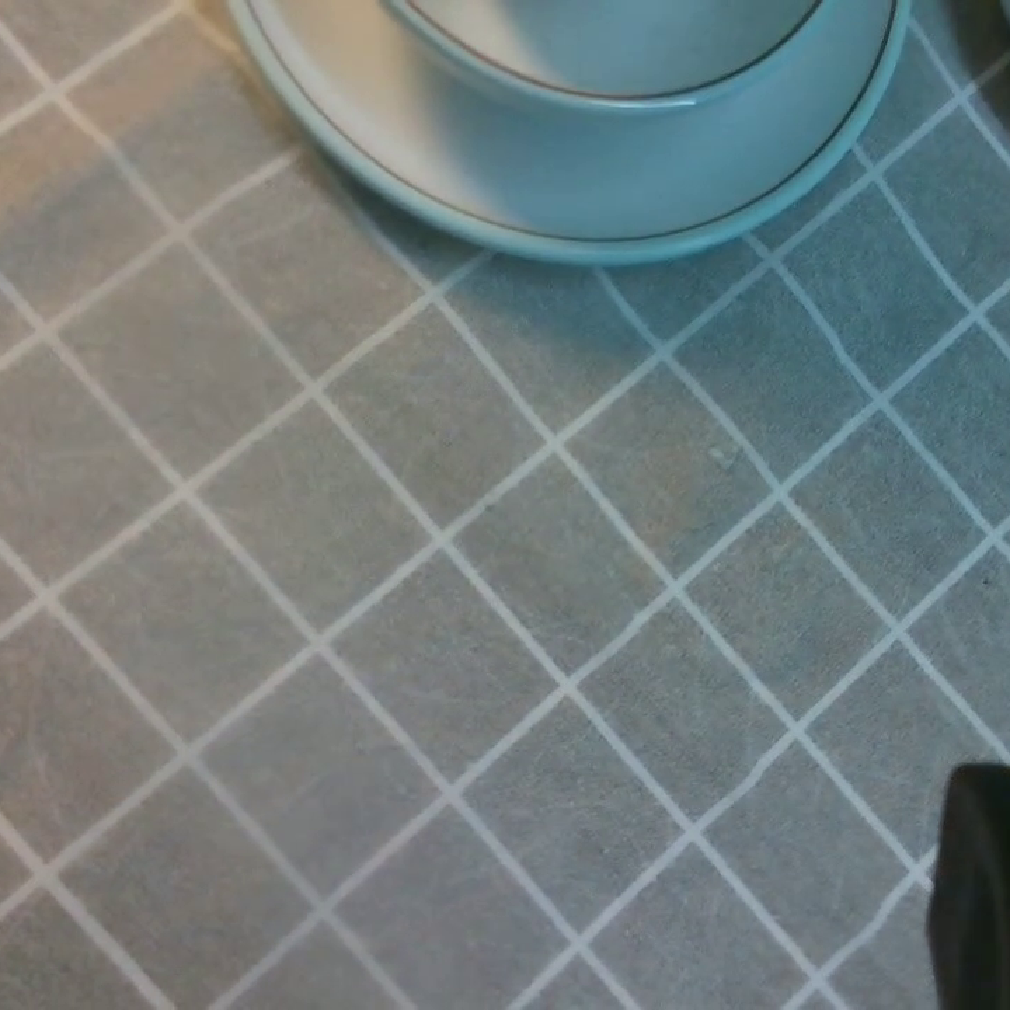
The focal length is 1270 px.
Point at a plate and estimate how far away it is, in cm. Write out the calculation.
Location: (557, 184)
Edges: (310, 132), (857, 132)
Apparent size = 857 − 310 = 547 px
True size ≈ 13.9 cm
Distance from the camera = focal length × true size / apparent size = 1270 × 13.9 / 547 = 32.3 cm
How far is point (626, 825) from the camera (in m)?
0.317
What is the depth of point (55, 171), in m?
0.306
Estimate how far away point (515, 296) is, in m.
0.326
